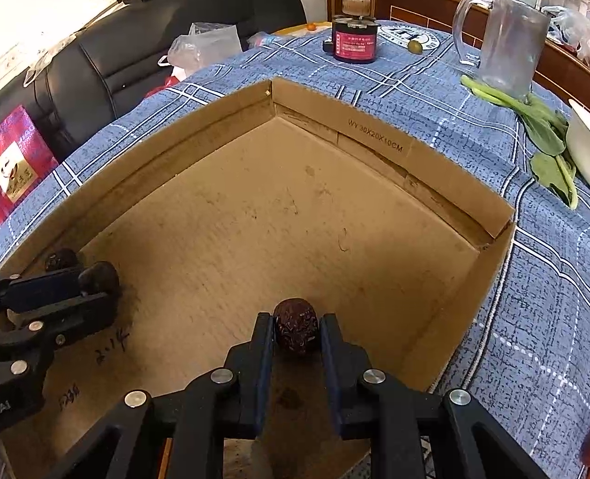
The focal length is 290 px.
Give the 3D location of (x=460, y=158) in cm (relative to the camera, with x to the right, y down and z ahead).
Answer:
(13.0, -6.4, 18.9)

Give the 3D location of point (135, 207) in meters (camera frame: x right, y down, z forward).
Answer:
(-0.114, -0.023, 0.181)

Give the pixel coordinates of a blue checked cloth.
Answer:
(566,298)

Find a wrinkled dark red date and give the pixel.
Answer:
[296,329]

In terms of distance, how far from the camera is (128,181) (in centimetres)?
17.3

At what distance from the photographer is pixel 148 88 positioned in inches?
30.82

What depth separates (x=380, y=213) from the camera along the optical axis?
16.5 cm

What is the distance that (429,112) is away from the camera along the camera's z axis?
234 mm

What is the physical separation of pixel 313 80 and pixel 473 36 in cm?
76.5

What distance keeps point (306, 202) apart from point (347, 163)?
0.04 metres

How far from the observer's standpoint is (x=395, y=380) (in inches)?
2.89

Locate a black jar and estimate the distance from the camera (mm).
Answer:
[354,42], 277 mm

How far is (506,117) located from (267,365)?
0.34 meters

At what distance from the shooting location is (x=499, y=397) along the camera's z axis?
3.95 inches

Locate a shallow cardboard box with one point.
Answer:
(450,331)

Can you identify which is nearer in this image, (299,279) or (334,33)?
(299,279)

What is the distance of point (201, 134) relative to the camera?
19.4 centimetres

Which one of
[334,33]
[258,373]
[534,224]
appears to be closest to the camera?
[258,373]

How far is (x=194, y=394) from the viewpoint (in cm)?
6.7

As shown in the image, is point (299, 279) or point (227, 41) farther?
point (227, 41)

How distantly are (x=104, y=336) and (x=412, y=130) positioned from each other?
25.6 cm

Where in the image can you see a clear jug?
(511, 49)
